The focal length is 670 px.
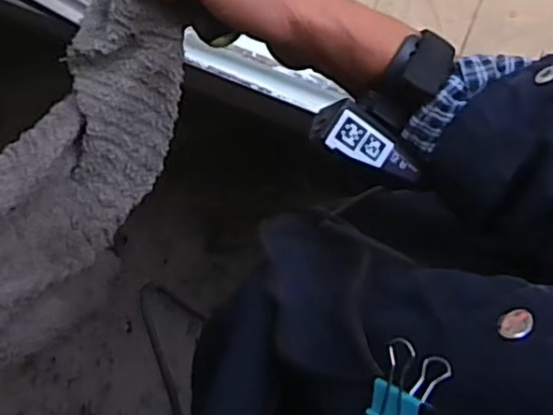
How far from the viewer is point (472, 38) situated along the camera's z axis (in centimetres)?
65.7

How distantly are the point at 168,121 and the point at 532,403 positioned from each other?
28.2 centimetres

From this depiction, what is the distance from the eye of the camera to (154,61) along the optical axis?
418 millimetres

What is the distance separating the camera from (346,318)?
0.344 m

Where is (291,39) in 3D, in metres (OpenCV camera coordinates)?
(0.010, -0.097, 0.383)

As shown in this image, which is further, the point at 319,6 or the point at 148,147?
the point at 148,147

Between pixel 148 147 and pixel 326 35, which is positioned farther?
pixel 148 147

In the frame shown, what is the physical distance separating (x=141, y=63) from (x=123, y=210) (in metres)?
0.093

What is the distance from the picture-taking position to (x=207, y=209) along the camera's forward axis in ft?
4.886

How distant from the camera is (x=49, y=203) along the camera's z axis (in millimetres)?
427

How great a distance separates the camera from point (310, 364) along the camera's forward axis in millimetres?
312

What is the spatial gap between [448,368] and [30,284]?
0.767 feet

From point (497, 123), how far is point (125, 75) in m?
0.227

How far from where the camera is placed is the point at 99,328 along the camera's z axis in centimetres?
154.1

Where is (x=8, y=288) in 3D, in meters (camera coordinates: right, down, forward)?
(-0.142, 0.043, 0.374)

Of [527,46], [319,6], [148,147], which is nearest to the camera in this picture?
[319,6]

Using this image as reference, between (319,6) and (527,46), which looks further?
(527,46)

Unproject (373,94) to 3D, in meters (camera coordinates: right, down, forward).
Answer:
(0.059, -0.068, 0.399)

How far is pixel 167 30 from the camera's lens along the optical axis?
0.413m

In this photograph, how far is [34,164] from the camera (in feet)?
1.308

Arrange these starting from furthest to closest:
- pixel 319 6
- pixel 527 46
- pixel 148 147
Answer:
pixel 527 46, pixel 148 147, pixel 319 6

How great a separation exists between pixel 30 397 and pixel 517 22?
1.325m

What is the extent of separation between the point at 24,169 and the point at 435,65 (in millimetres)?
243
